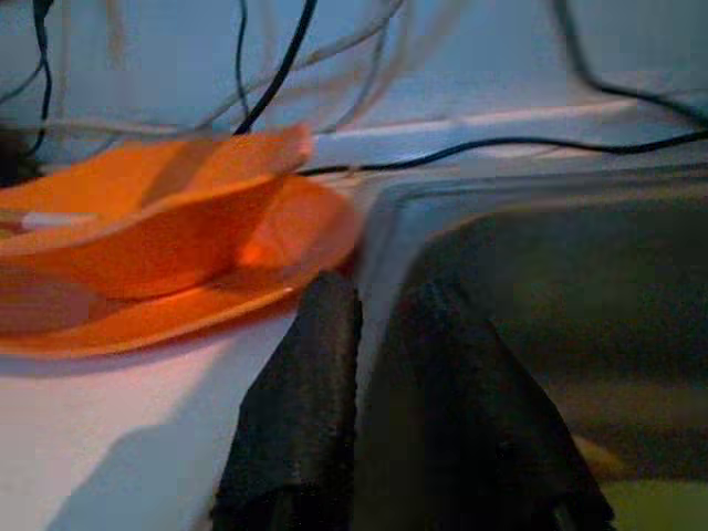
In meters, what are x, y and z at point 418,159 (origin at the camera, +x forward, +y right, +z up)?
(0.380, 0.055, 0.085)

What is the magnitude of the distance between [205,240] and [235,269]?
4.6 cm

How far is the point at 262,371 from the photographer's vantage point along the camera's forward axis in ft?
0.24

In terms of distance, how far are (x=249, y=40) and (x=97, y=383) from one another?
0.973ft

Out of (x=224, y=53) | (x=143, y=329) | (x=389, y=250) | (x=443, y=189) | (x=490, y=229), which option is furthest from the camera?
(x=224, y=53)

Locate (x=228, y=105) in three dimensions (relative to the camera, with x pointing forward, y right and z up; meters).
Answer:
(0.395, -0.113, 0.137)

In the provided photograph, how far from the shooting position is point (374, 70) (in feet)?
1.19

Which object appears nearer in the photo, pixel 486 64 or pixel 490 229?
pixel 490 229

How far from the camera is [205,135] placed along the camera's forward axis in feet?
1.36

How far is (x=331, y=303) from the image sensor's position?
0.09 metres

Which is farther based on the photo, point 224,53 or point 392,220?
point 224,53

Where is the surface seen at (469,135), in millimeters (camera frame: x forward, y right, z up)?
(369, 96, 103)

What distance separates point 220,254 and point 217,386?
0.08 m

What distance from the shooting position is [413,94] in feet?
1.21

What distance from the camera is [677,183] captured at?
27.8 centimetres

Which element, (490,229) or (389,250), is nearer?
(389,250)

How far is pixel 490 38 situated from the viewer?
13.07 inches

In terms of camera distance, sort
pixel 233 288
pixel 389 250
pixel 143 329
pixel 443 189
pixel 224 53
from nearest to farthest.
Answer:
pixel 143 329, pixel 233 288, pixel 389 250, pixel 443 189, pixel 224 53

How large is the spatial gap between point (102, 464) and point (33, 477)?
0.02 m

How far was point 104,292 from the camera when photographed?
0.712ft

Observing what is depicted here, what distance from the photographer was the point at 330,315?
0.08m

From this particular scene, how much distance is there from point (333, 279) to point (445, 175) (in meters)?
0.27

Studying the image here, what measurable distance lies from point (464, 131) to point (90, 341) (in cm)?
30.9
